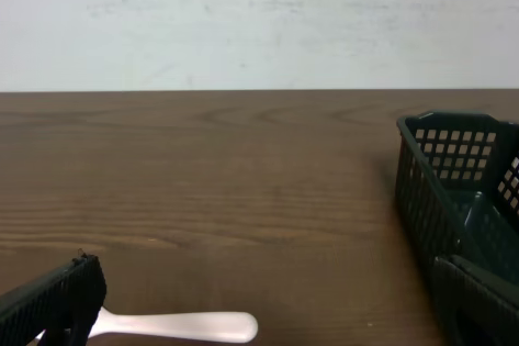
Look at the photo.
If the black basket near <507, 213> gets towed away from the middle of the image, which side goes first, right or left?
right
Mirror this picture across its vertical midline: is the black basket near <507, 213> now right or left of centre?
left
